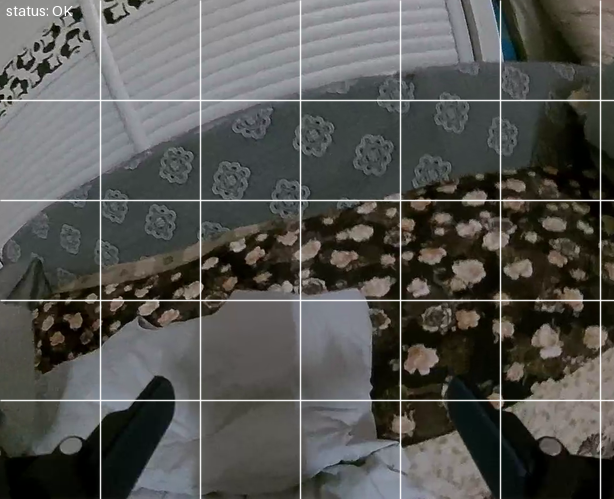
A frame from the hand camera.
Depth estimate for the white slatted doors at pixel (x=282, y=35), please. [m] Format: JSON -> {"value_m": 0.671}
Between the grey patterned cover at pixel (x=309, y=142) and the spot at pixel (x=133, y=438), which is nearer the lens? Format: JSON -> {"value": "spot at pixel (x=133, y=438)"}
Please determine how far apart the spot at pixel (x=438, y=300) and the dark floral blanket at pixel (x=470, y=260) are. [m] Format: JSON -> {"value_m": 0.086}
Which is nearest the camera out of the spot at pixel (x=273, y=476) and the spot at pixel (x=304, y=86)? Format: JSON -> {"value": "spot at pixel (x=273, y=476)"}
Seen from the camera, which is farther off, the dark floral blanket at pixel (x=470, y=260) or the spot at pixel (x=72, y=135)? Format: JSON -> {"value": "spot at pixel (x=72, y=135)"}
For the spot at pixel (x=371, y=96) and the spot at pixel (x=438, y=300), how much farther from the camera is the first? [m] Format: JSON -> {"value_m": 0.197}
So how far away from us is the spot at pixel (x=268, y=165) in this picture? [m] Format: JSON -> {"value_m": 0.634}
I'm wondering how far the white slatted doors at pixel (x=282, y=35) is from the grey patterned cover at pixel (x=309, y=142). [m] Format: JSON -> {"value_m": 0.320}
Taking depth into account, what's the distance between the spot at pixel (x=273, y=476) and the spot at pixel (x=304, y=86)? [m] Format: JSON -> {"value_m": 0.782}
